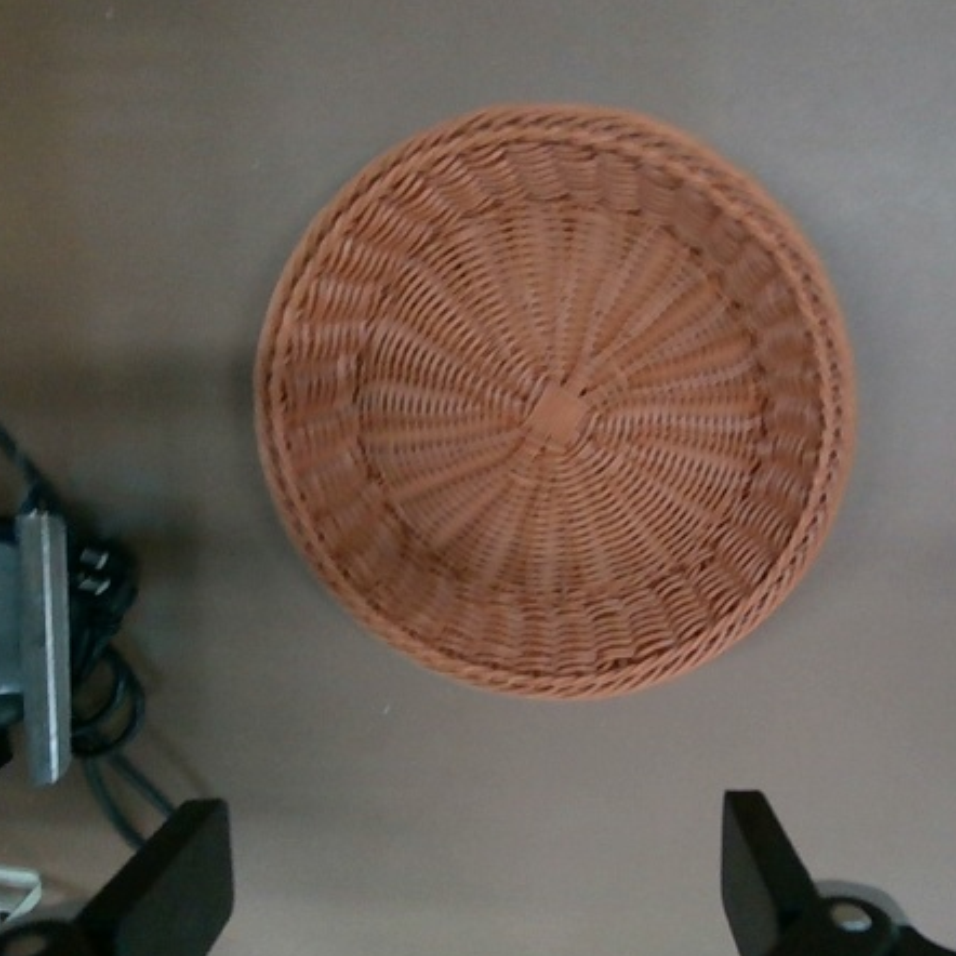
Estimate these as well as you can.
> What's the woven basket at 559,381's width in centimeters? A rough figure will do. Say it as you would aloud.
Twenty-nine centimetres.
